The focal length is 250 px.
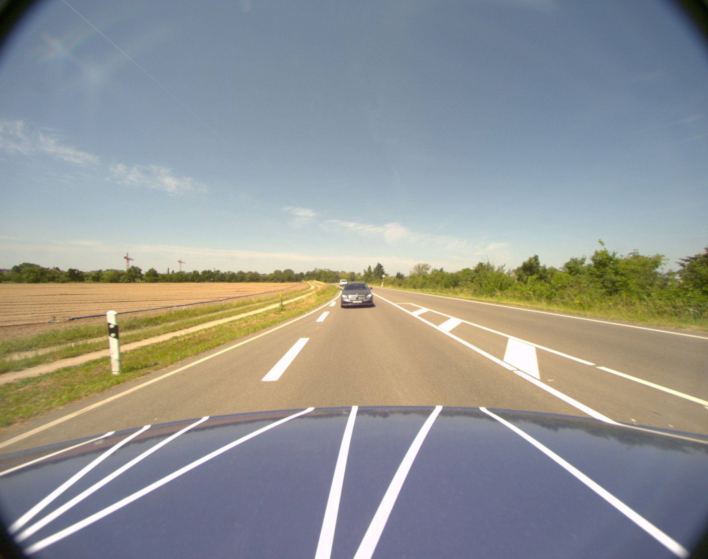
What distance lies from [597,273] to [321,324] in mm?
26412

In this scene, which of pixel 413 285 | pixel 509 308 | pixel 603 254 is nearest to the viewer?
pixel 509 308

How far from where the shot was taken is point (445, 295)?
2317 cm

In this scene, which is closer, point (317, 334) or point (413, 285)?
point (317, 334)

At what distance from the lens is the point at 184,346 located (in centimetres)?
672

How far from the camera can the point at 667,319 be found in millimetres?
9009

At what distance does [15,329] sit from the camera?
9856mm

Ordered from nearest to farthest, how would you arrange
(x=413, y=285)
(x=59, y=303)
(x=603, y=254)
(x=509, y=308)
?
1. (x=509, y=308)
2. (x=59, y=303)
3. (x=603, y=254)
4. (x=413, y=285)

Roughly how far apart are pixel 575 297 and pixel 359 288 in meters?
12.7

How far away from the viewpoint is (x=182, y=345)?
6743 mm

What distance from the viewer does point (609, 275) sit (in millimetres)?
21765

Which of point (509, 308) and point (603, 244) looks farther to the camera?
point (603, 244)

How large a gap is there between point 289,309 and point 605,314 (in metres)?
15.9

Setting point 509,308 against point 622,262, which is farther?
point 622,262

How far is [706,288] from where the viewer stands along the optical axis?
363 inches

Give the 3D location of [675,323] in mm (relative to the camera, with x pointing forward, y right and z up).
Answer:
(8769, 11283, -1450)

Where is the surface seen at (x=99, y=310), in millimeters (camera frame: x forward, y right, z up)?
(16295, -16753, -1832)

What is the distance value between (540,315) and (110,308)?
25.9m

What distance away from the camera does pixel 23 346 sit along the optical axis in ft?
23.3

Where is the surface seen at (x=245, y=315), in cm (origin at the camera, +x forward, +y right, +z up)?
(1397, -619, -190)

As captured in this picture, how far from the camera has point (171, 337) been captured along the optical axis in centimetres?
888

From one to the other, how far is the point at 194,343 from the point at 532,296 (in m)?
18.9

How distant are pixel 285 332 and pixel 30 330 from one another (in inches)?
405
